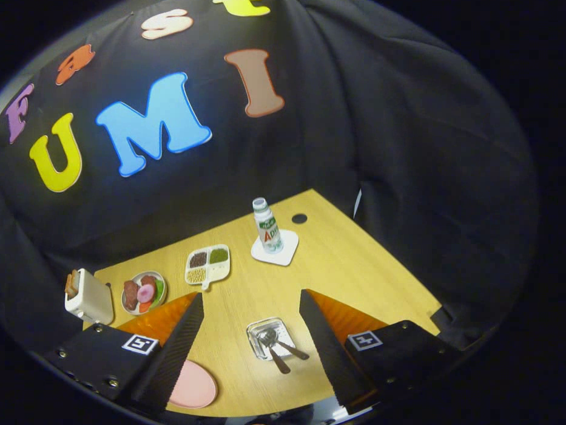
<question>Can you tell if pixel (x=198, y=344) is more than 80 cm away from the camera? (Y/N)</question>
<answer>N.</answer>
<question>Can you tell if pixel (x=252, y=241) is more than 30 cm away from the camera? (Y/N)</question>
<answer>Y.</answer>
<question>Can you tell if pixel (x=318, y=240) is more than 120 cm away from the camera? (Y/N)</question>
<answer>N.</answer>
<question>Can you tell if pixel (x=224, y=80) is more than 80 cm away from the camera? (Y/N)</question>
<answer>N.</answer>
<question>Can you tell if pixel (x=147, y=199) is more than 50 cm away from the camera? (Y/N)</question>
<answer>Y.</answer>
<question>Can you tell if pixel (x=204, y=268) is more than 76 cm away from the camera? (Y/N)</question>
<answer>N.</answer>
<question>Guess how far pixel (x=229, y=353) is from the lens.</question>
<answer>Its depth is about 33.5 cm.</answer>
